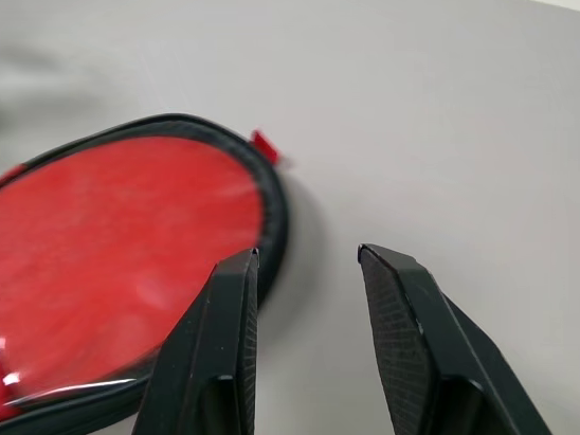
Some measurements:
Input: What distance is the surface at x=187, y=261 from the camera at? Write numbers in words.
Output: eighteen centimetres
Input: How far does the surface at x=168, y=181 lie from the point of view of this shot? Write numbers in words.
Output: twenty-two centimetres
Input: Would the surface at x=196, y=196 be farther from the viewpoint than the surface at x=47, y=366? True or false?
Output: true
Input: Estimate the true distance between the surface at x=168, y=181 and the surface at x=408, y=316. Write numbers in words.
Output: seventeen centimetres
Input: What's the length of the vector from the surface at x=198, y=201 to the surface at x=187, y=261? Write numbers in words.
Output: four centimetres
Input: Which one's nearer, the surface at x=198, y=201 or the surface at x=408, y=316?
Output: the surface at x=408, y=316
Input: Checking: how far is the surface at x=47, y=366 from the surface at x=120, y=300? Write numbers in words.
Output: four centimetres
